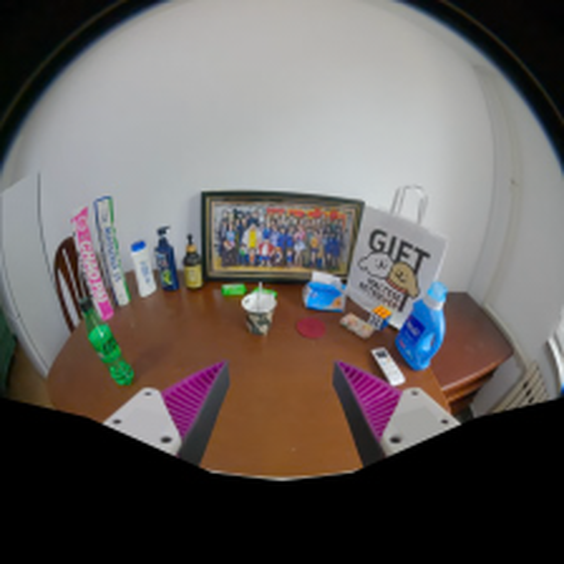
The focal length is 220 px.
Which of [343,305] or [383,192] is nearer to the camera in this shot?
[343,305]

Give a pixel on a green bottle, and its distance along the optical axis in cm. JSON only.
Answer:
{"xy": [112, 346], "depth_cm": 34.5}

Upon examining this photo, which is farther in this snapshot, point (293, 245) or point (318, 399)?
point (293, 245)

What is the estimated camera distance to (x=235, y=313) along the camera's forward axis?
0.699m

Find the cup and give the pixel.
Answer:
(258,310)

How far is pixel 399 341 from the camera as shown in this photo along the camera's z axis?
58.6 centimetres

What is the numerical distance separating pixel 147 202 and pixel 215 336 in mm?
623

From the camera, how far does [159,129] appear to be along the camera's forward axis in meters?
0.601

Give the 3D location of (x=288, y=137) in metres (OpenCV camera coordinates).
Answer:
(0.022, -0.534, 0.692)

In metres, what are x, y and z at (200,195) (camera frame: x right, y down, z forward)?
(-0.319, -0.334, 0.768)

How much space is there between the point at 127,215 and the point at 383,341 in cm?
111.4

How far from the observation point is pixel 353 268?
77.5 centimetres

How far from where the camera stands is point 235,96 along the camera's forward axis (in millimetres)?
584

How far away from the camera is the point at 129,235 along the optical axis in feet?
2.615

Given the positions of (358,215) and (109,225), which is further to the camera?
(358,215)

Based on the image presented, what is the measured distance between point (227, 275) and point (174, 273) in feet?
0.688

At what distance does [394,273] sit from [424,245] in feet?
0.466

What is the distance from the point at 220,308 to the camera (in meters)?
0.717

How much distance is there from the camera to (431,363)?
25.18 inches
